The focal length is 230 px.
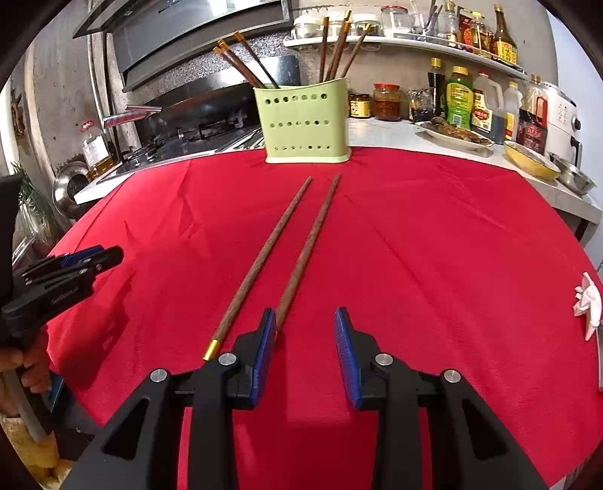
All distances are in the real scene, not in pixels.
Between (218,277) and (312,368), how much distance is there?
108 mm

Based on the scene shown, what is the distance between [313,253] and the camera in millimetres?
193

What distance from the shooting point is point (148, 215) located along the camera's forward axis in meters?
0.297

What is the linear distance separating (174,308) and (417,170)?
352 mm

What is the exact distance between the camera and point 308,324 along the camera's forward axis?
14.5 centimetres

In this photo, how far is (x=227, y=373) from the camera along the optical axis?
70 millimetres

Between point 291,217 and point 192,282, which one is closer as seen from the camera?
point 192,282

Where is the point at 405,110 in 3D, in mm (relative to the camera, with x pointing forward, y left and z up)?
(640, -355, 518)

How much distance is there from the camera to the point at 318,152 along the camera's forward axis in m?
0.339

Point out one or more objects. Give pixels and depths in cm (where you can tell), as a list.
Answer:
- pale counter (381,132): 51.1 cm
- white ledge (433,46)

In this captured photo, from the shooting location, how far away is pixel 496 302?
132mm

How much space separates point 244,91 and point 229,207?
1.662 feet

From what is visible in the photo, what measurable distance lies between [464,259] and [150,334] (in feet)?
0.877

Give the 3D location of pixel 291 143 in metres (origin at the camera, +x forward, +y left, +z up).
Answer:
(0.338, 0.021, 0.181)

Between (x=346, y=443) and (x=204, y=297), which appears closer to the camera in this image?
(x=346, y=443)

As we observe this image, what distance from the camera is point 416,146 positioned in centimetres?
40.8

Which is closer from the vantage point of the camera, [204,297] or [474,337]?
[474,337]

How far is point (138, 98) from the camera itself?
29.60 inches
